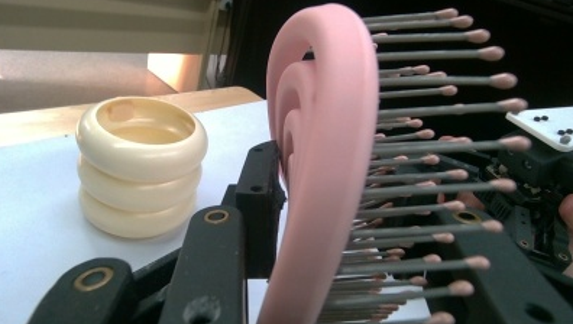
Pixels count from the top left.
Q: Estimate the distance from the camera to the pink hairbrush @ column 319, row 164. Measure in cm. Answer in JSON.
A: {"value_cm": 4.8}
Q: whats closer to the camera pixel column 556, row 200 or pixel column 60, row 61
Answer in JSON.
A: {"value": "pixel column 556, row 200"}
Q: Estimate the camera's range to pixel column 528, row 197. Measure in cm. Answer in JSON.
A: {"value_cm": 24.2}
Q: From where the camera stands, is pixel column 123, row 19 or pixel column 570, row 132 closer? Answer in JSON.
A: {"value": "pixel column 570, row 132"}
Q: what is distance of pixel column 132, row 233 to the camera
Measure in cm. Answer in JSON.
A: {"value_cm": 27.3}
